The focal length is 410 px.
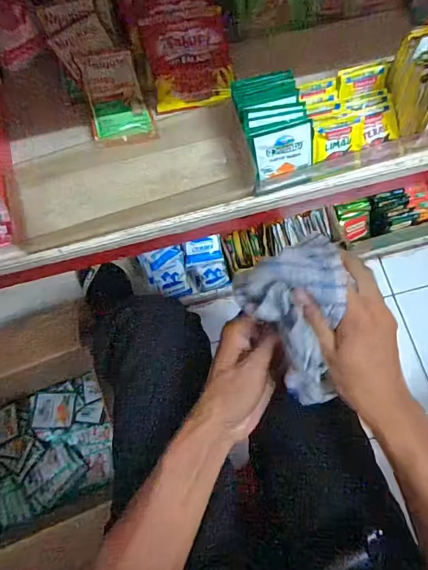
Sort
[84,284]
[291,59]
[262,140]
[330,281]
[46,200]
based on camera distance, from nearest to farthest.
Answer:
[330,281]
[262,140]
[46,200]
[291,59]
[84,284]

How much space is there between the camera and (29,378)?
2.950 feet

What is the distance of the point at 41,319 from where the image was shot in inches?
35.58

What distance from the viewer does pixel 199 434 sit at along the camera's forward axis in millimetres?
362

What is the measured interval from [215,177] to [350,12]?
0.35 m

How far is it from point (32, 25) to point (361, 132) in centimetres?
47.3

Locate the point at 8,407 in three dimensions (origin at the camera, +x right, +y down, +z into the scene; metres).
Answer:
(-0.435, 0.258, 0.879)

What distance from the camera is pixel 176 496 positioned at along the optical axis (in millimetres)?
360

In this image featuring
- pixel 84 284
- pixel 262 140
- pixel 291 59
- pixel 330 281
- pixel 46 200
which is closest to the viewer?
pixel 330 281

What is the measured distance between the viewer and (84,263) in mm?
558

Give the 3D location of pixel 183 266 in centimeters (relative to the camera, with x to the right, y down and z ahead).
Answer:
(-6.5, -4.0, 89.0)

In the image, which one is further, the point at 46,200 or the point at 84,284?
the point at 84,284

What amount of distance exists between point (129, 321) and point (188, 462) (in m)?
0.59

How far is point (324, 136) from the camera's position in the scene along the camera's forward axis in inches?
19.62

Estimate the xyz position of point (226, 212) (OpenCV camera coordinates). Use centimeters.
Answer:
(1.7, -9.7, 53.7)

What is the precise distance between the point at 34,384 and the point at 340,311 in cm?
77.2

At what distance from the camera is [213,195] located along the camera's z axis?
1.812 ft

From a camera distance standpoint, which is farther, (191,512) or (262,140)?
(262,140)

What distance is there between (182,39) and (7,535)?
917 mm

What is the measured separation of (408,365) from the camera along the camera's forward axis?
95.3cm

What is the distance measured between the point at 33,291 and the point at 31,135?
0.47 m

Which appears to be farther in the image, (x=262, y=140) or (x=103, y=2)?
(x=103, y=2)

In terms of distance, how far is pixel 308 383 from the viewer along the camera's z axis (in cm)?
36.1
